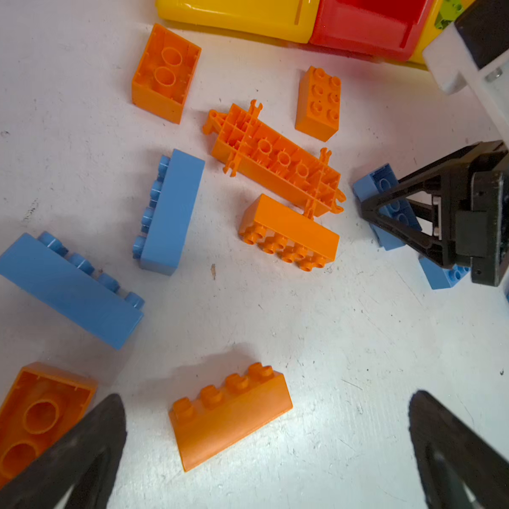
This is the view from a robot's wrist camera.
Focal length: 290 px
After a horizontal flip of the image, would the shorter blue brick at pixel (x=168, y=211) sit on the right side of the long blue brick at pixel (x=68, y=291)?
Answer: no
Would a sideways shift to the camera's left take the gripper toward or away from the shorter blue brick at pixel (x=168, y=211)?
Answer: toward
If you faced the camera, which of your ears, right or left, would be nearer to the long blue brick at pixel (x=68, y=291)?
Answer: right
